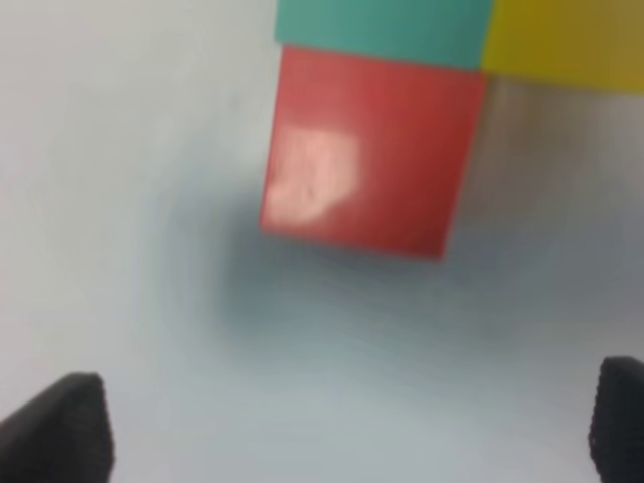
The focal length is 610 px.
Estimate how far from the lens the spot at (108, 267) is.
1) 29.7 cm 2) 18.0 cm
2)

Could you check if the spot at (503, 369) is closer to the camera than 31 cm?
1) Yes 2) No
1)

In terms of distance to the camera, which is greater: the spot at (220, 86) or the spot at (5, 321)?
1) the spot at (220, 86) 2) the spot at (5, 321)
2)

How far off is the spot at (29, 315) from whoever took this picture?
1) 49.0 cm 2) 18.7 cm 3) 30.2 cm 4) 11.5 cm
2)

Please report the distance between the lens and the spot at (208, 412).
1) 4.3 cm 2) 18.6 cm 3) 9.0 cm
2)

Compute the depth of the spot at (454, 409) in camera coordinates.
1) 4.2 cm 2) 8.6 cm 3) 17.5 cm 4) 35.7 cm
3)

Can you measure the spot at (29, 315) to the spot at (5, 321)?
0.8 cm.

